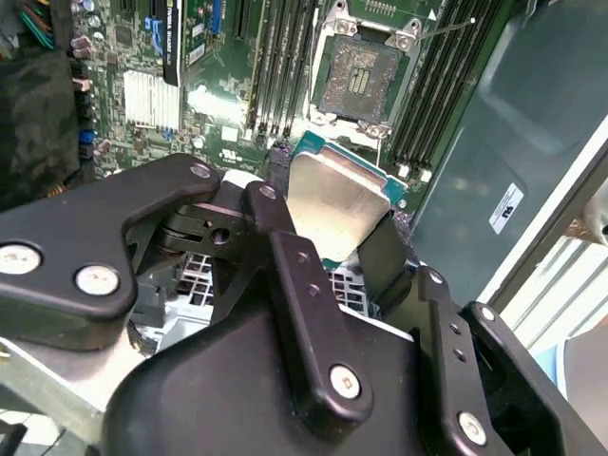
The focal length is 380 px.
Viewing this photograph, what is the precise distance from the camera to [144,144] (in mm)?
334

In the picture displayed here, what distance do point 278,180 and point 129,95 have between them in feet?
0.765

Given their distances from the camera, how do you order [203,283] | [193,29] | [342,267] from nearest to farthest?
1. [193,29]
2. [203,283]
3. [342,267]

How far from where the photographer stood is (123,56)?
291 millimetres

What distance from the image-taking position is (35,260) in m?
0.060

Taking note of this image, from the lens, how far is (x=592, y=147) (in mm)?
166

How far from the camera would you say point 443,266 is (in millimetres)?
293

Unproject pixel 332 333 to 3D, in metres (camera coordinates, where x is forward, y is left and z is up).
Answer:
(0.069, -0.006, -0.020)

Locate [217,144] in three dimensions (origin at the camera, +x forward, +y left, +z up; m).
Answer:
(0.332, 0.075, 0.071)

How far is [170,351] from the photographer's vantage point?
6.1 centimetres

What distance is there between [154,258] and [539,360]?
345 mm

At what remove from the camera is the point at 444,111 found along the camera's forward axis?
306 millimetres

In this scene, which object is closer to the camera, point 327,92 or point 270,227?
point 270,227

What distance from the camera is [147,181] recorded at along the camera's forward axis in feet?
0.292

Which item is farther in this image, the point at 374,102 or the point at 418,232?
the point at 418,232

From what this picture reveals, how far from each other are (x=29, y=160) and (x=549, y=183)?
0.320 m

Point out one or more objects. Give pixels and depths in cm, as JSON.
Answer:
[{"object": "cpu", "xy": [335, 200], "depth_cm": 14.5}, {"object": "thin locking lever", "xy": [456, 28], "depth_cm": 26.6}]

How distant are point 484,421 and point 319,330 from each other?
0.035 metres
